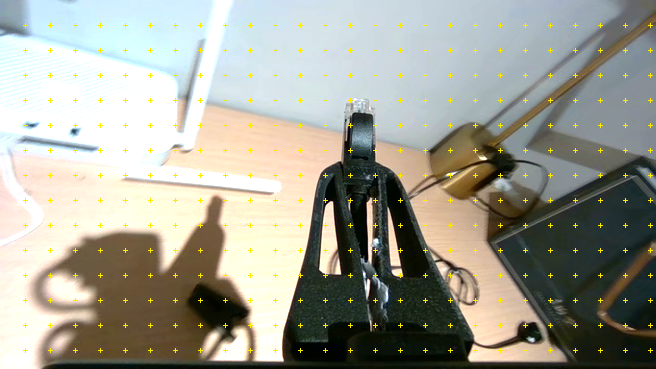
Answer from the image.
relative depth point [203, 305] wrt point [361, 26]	-9 centimeters
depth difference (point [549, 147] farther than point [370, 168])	62 centimeters
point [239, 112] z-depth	51 centimeters
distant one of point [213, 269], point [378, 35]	Point [378, 35]
